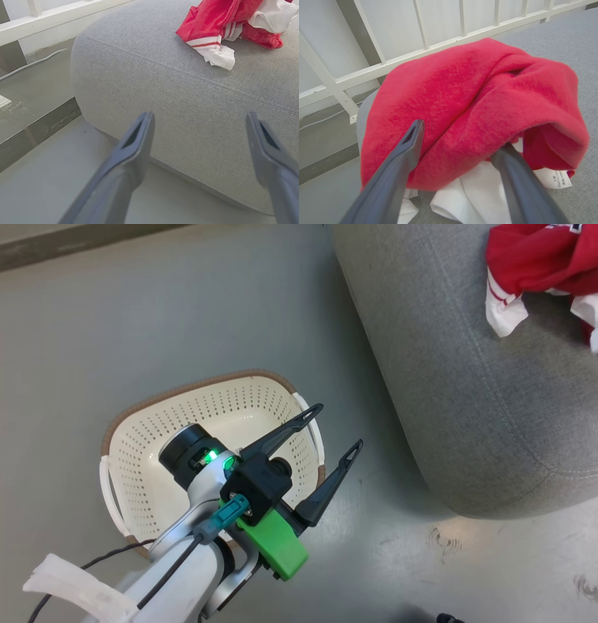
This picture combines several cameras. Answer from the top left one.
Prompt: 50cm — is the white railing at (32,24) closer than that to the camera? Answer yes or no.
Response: No.

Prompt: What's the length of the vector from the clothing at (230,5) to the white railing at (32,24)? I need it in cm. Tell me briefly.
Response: Best guess: 56.0cm.

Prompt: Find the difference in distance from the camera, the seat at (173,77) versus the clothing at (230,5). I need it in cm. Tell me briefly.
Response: Roughly 5.9cm.

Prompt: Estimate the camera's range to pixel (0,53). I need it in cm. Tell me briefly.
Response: Depth: 81.6cm.

